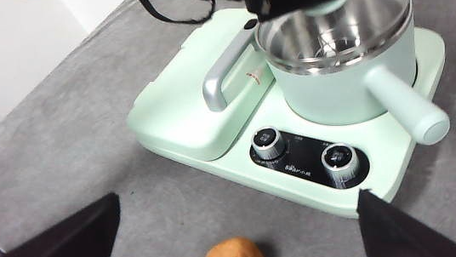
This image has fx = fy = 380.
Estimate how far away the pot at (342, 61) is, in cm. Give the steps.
Physical size ≈ 13.6 cm
Edge pixels: (282, 90), (414, 49)
Size in the image = √((414 − 282)² + (90 − 49)²) = 138 px
Distance = focal length × physical size ÷ size in the image = 380 × 13.6 ÷ 138 = 37.4 cm
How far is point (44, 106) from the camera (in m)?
0.812
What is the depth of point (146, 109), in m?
0.514
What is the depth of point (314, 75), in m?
0.363
